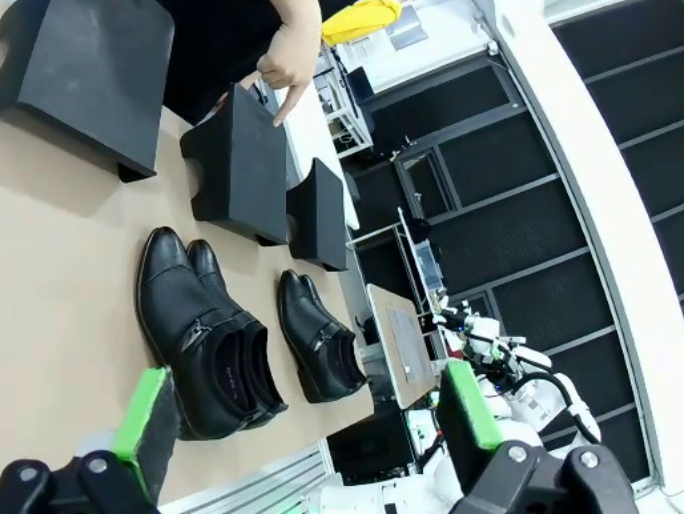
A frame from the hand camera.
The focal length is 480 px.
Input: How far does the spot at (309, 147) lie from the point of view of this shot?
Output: 164.5 cm
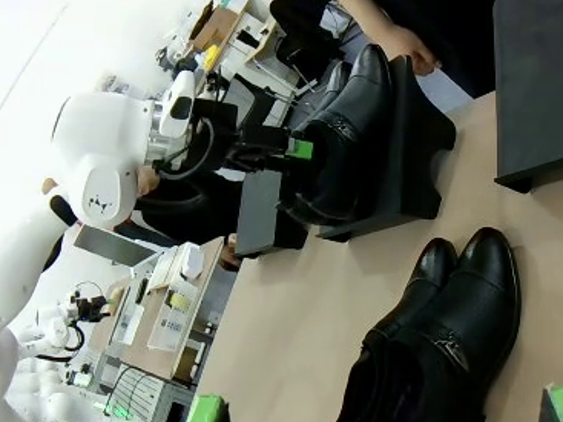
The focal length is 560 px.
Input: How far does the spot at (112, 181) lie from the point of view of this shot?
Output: 68.5 cm
